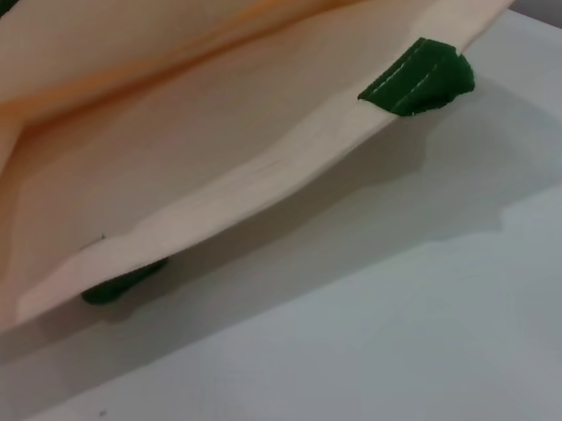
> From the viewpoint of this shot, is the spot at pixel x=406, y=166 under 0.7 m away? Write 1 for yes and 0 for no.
1
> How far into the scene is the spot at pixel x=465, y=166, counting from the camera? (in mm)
Depth: 319 mm.
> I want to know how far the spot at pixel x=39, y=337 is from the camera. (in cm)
Close to 28.5 cm.
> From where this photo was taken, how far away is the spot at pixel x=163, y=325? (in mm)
It's 276 mm away.
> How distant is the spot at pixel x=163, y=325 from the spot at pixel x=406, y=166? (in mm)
Just about 149 mm.
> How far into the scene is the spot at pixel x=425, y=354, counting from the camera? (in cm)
I'd say 23.8 cm.
